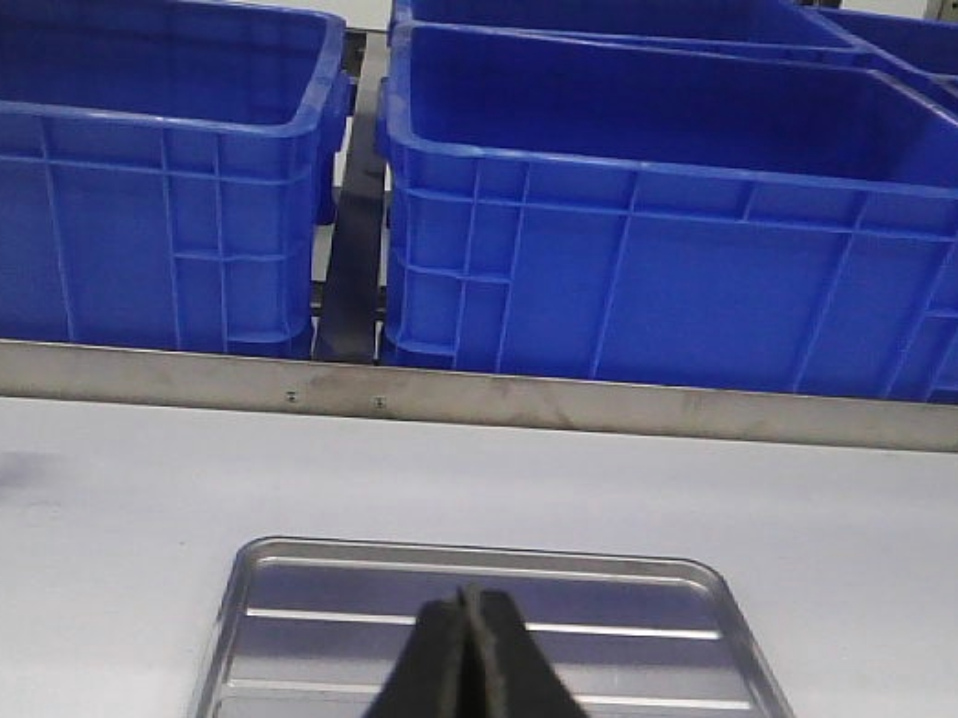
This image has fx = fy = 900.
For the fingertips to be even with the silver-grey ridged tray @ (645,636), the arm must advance 10.1 inches.
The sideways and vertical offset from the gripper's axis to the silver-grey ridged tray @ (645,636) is 3.3 inches right and 6.6 inches down.
